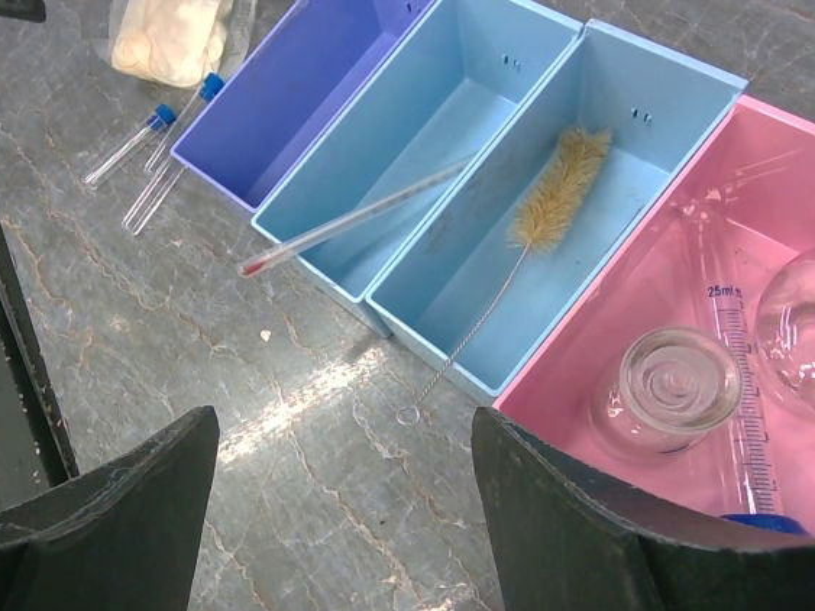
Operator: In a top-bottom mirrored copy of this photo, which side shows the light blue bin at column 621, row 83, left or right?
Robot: right
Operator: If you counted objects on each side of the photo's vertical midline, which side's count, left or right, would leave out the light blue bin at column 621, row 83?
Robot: left
